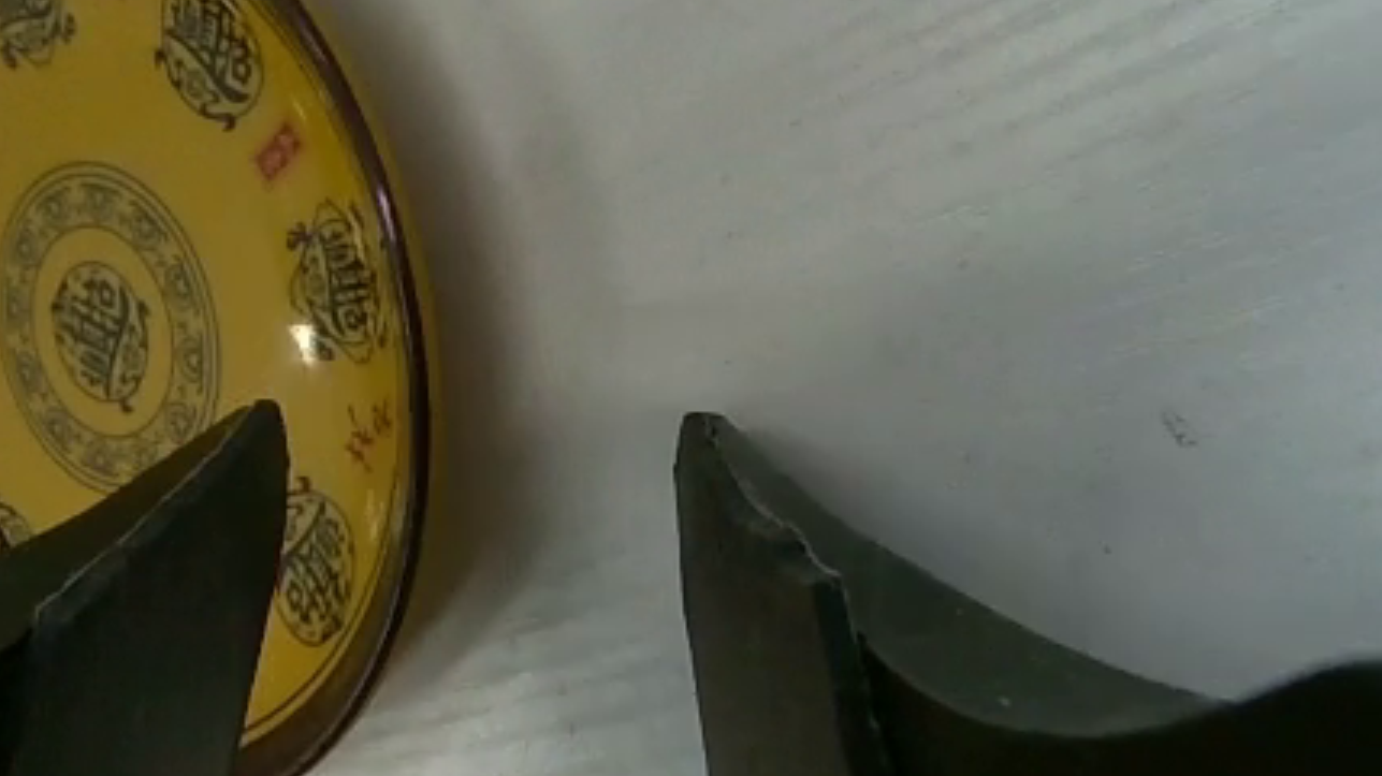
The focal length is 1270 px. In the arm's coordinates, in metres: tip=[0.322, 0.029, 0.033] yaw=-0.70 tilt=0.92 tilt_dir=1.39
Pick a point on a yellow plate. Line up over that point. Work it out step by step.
Yellow plate: at (85, 204)
Going straight down, the gripper lands at: (550, 419)
Gap right in the picture ≈ -0.083 m
Gap up in the picture ≈ 0.026 m
Picture right, in the arm's axes = (cos(yaw), sin(yaw)) = (cos(-0.70), sin(-0.70)) = (0.765, -0.644)
Picture up, in the arm's axes = (-sin(yaw), cos(yaw)) = (0.644, 0.765)
Move = gap right × picture right + gap up × picture up = -0.083 × (0.765, -0.644) + 0.026 × (0.644, 0.765) = (-0.047, 0.073) m
Target = tip + move = (0.322, 0.029) + (-0.047, 0.073) = (0.275, 0.102) m
Length of the move = √((-0.047)² + 0.073²) = 0.087 m
Lined up to begin with (within 0.02 m)? 0.087 ≥ 0.02, so no
